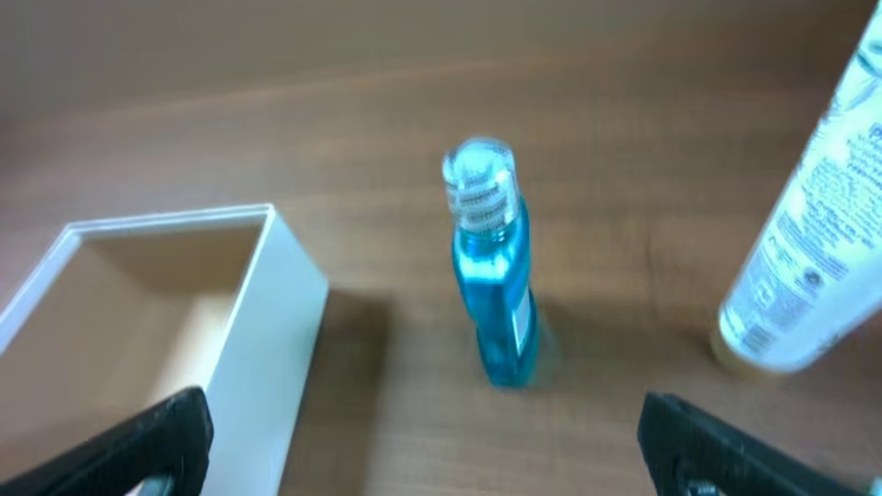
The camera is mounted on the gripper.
Distance from the end of the fingers to the blue bottle at <488, 207>, please. Give it in mm. No need to be exact. Write numbers in words.
=> one hundred thirteen millimetres
Please report the left/right offset of the box at <170, 301> from the gripper. Give it in mm. No need to be exact. Write numbers in words.
=> two hundred fifty-one millimetres to the left
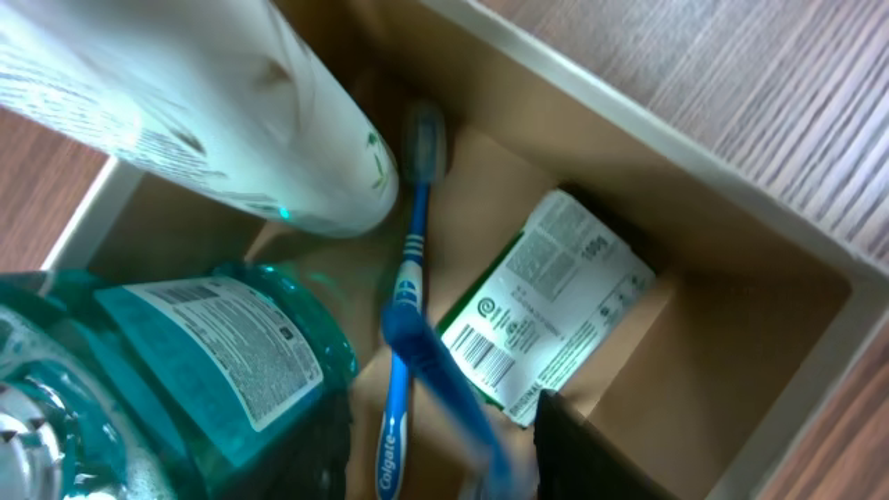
Distance from the end of the fingers to the blue bottle at <174, 379>, please. Give it in mm. No need to be exact. Write numbers in words.
=> sixty-eight millimetres
Please report the left/right offset of the box at <704, 382> from the gripper. Give it in mm. No need to be exact. Write numbers in words.
=> eighty-eight millimetres to the right
